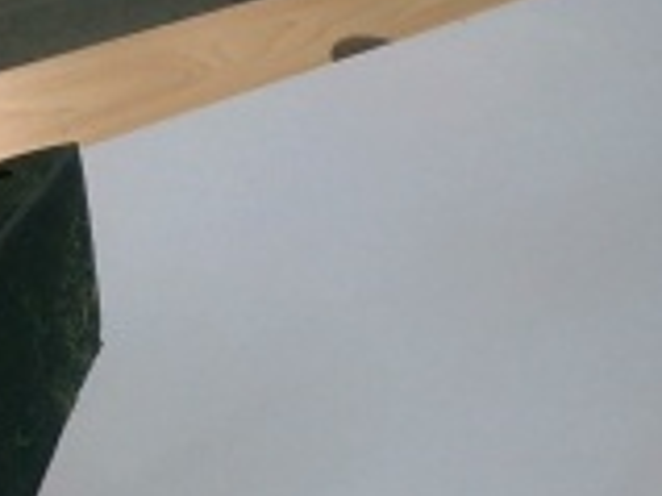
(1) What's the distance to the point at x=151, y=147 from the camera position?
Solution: about 42.5 centimetres
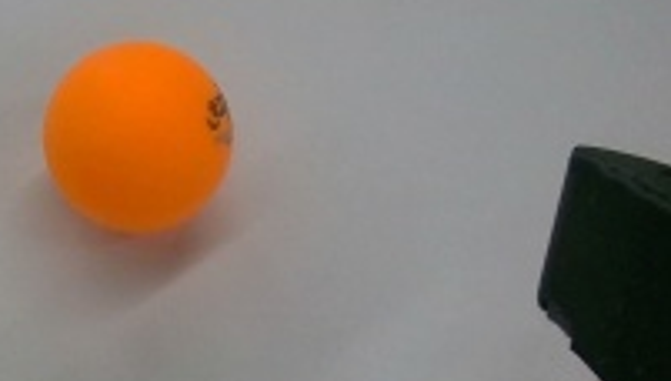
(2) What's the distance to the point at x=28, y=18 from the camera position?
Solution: about 18.4 centimetres
